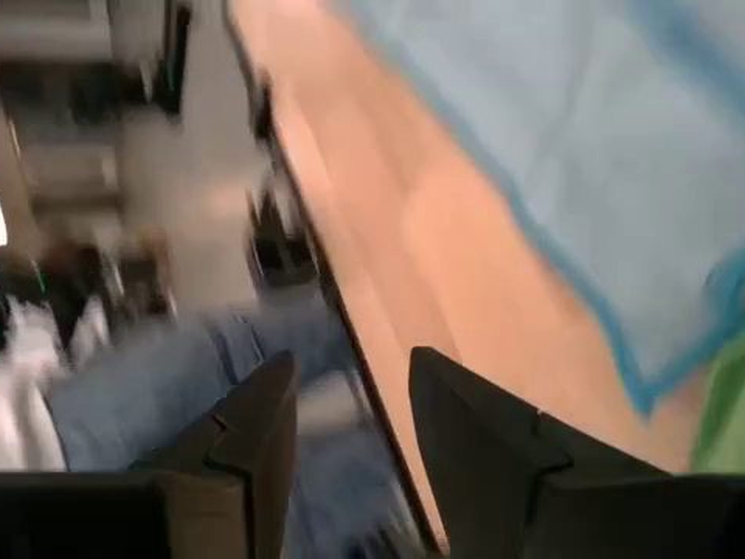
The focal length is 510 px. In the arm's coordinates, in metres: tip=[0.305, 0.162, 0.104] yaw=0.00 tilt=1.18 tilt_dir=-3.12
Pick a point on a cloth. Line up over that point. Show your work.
Cloth: pixel (616, 101)
Spot straight below the gripper: (687, 295)
Error right in the image ≈ -0.036 m
Error up in the image ≈ 0.053 m
Image right, in the arm's axes = (cos(yaw), sin(yaw)) = (cos(0.00), sin(0.00)) = (1.000, 0.000)
Image up, in the arm's axes = (-sin(yaw), cos(yaw)) = (0.000, 1.000)
Move = error right * image right + error up * image up = -0.036 * (1.000, 0.000) + 0.053 * (0.000, 1.000) = (-0.036, 0.053) m
New position = tip + move = (0.305, 0.162) + (-0.036, 0.053) = (0.269, 0.215) m
Distance to move = sqrt((-0.036)^2 + 0.053^2) = 0.064 m
Lined up before moving (within 0.02 m)? 0.064 >= 0.02, so no
